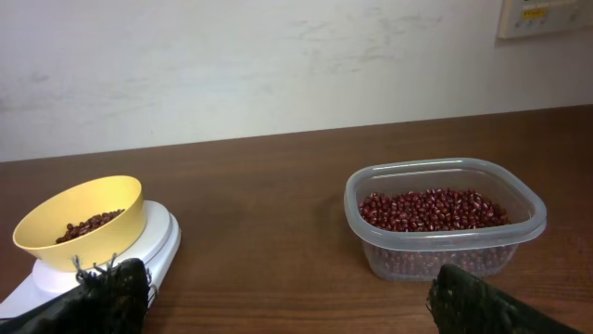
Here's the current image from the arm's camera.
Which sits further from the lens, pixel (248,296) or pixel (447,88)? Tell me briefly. Pixel (447,88) sits farther back.
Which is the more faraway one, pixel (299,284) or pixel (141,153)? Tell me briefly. My answer is pixel (141,153).
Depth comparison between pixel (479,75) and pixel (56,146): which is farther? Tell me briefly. Probably pixel (56,146).
